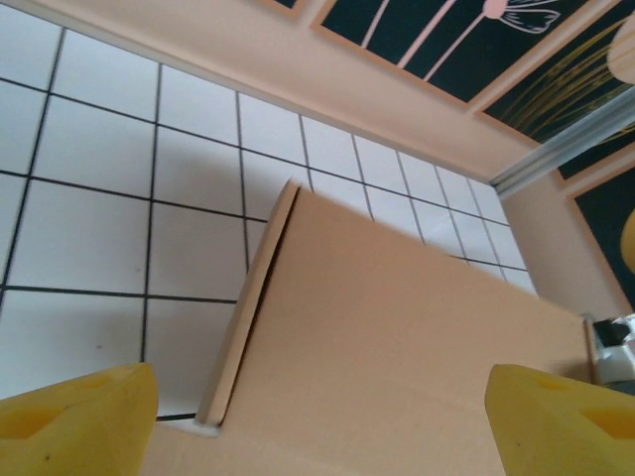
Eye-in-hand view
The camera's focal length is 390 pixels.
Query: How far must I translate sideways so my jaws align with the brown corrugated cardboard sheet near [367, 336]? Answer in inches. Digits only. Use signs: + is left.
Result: -1.2
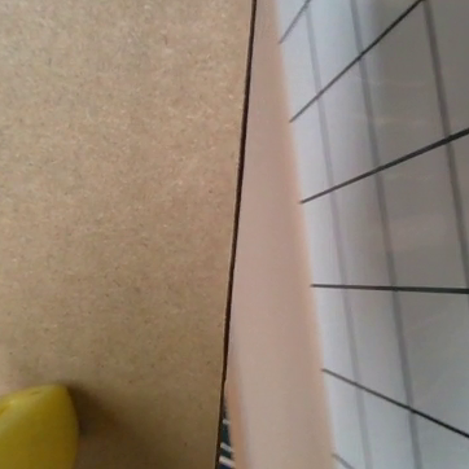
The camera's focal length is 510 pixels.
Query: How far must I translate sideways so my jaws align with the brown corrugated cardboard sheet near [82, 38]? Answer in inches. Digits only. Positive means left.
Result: 1.2
